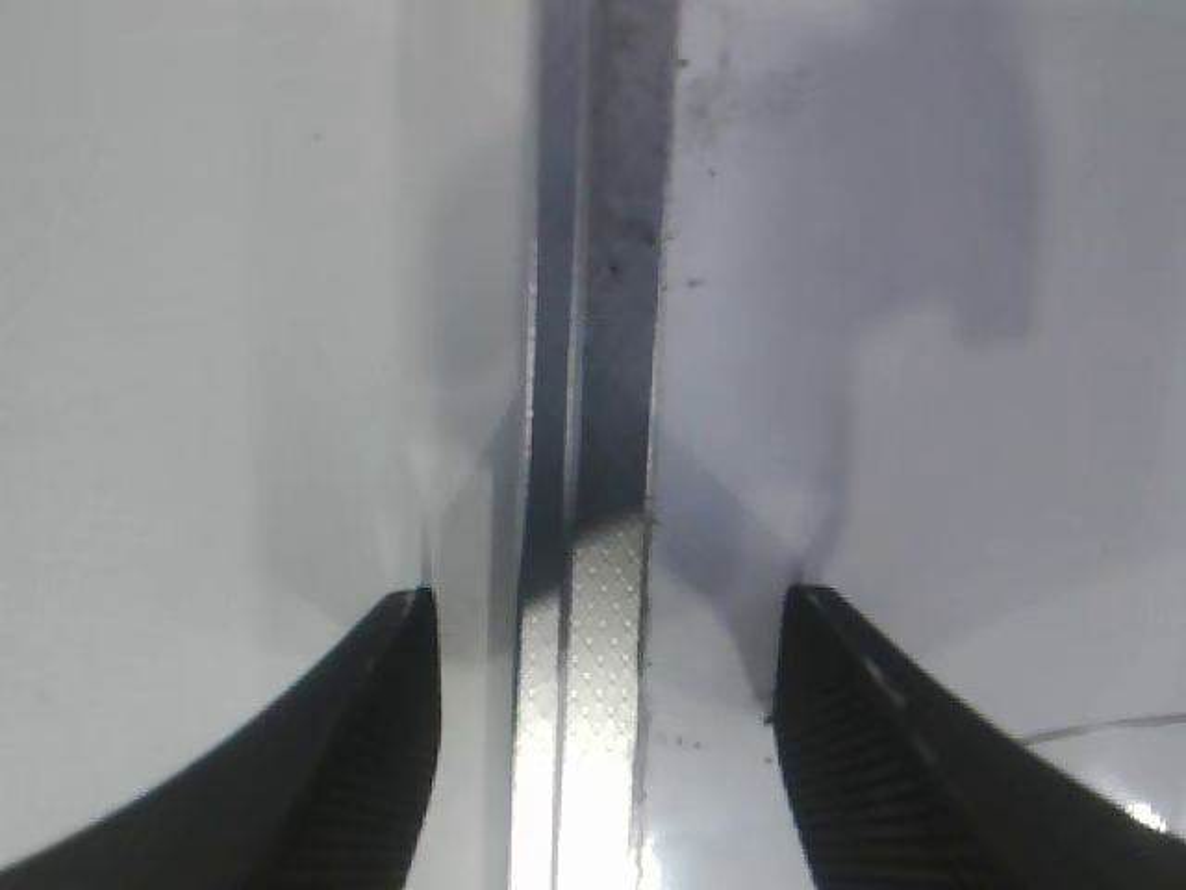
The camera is 12cm above the table.
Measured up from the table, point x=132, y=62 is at 0cm.
